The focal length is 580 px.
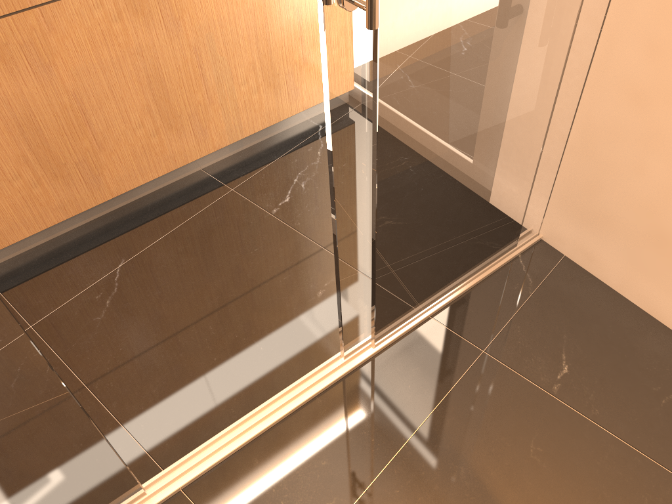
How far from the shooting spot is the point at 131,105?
7.56 feet

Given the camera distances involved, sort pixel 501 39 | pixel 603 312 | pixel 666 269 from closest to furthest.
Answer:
pixel 501 39, pixel 666 269, pixel 603 312

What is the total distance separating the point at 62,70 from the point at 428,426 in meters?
1.75

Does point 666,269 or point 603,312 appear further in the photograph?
point 603,312

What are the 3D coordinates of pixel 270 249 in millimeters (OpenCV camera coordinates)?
(-272, -9, 2399)

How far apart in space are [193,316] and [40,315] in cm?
59

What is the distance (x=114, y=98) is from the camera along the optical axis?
2.24 m

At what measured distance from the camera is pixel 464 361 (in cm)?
200

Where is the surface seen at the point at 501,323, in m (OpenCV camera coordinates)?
(0.60, 0.26, 2.10)

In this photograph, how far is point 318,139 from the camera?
289cm

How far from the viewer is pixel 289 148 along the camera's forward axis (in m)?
2.85

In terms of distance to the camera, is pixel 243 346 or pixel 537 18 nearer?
pixel 537 18

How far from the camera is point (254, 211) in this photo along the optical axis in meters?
2.56

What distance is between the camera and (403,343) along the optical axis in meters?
2.06

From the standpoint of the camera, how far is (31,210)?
2303 mm

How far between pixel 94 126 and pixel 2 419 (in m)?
1.37

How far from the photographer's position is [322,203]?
257 centimetres

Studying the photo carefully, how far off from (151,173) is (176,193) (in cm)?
16

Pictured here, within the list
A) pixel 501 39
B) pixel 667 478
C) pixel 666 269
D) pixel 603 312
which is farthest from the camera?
pixel 603 312

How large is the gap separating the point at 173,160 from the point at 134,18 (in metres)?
0.64

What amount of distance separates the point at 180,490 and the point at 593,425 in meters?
1.29

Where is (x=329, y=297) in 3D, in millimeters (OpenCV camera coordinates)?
(-24, 174, 2218)

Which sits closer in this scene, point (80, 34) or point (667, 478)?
point (667, 478)
